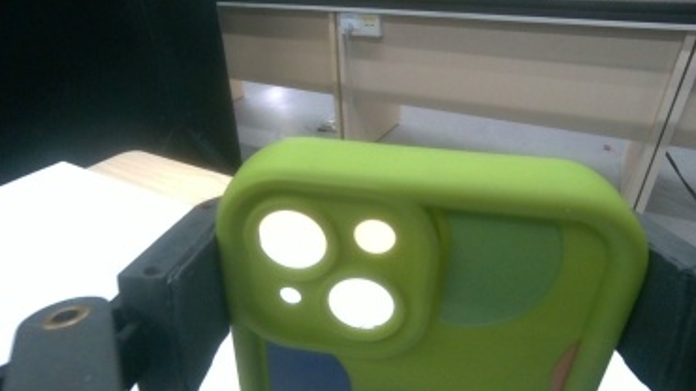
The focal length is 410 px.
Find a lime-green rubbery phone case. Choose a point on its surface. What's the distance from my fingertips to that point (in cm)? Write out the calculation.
Where the fingertips would meet: pixel (400, 210), depth ~ 11.2 cm
Lime-green rubbery phone case: pixel (433, 269), depth ~ 7.4 cm
Forward = object depth - fingertip depth = 7.4 - 11.2 = -3.8 cm
Right of the fingertips ~ 0.3 cm
Down from the fingertips ~ 0.8 cm
Straight-line distance = sqrt(forward**2 + right**2 + down**2) = sqrt((-3.8)**2 + 0.3**2 + 0.8**2) = 3.9 cm
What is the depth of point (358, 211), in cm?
7.3
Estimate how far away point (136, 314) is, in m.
0.067
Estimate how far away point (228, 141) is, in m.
1.508
